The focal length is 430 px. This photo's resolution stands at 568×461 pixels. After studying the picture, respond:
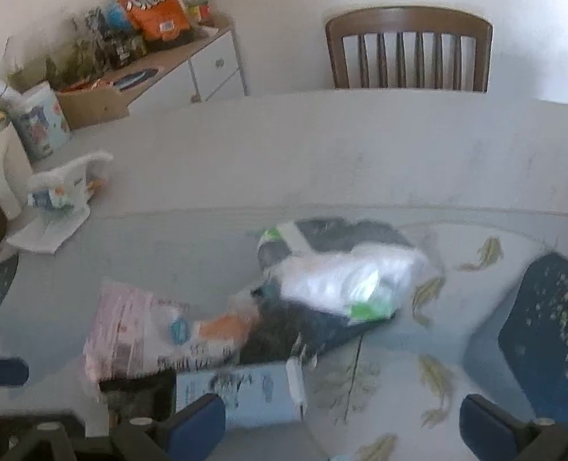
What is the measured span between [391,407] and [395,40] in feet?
3.758

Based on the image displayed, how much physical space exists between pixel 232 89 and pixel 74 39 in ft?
1.672

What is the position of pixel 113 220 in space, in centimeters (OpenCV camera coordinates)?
(-19.9, -1.7, 47.1)

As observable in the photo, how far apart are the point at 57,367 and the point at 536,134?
57.9 cm

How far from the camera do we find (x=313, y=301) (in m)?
0.227

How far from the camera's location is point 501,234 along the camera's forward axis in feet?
1.093

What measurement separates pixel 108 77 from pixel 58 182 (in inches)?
26.49

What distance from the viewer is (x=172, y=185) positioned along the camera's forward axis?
0.500 meters

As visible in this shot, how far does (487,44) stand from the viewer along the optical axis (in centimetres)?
98.9

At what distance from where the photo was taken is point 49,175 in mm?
465

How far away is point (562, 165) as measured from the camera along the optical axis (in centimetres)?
40.2

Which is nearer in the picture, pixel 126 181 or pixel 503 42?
pixel 126 181

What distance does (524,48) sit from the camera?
1.035 metres

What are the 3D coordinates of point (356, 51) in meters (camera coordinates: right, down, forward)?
(0.194, -0.532, 1.164)

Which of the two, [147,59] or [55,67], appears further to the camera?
[147,59]

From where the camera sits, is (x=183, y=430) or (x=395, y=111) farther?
(x=395, y=111)

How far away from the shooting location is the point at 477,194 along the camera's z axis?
0.381 meters
